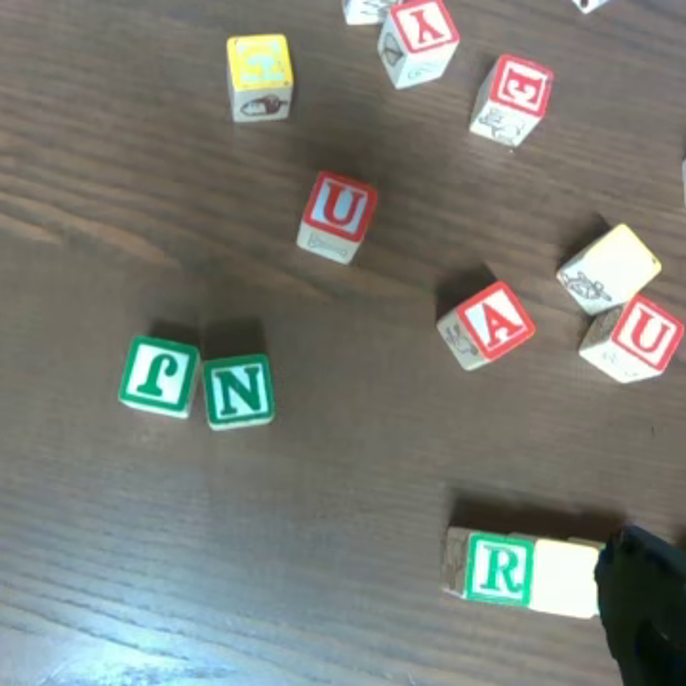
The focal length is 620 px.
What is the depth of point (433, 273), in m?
0.325
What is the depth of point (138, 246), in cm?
31.4
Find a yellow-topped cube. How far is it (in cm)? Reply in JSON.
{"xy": [258, 67], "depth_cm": 30.6}
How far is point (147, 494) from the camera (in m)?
0.291
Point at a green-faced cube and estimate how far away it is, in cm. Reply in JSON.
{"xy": [161, 368], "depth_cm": 27.3}
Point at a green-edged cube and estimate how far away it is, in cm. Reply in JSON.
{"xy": [486, 559], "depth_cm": 26.9}
